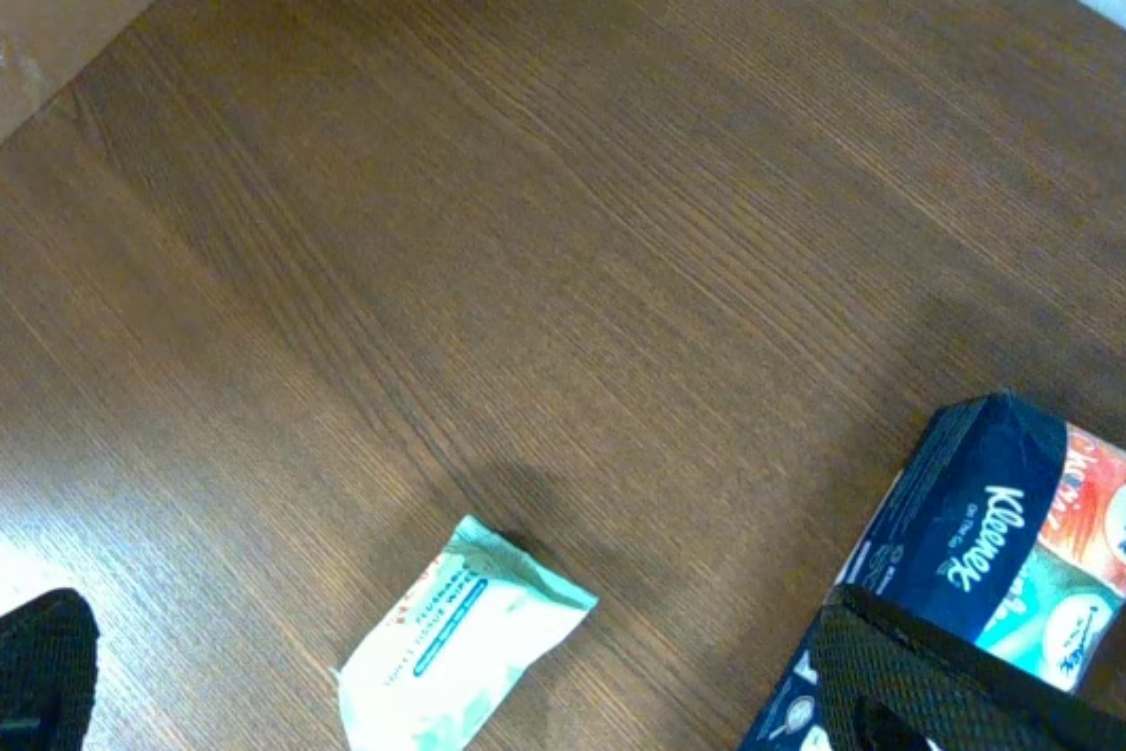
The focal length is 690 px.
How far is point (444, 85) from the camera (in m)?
0.395
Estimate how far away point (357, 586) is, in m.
0.342
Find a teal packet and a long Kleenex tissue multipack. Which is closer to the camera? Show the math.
Teal packet: pixel (486, 612), depth ≈ 28.9 cm
Long Kleenex tissue multipack: pixel (1004, 548), depth ≈ 25.8 cm
Compare the depths: 25.8 < 28.9
Answer: long Kleenex tissue multipack
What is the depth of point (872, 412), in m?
0.331
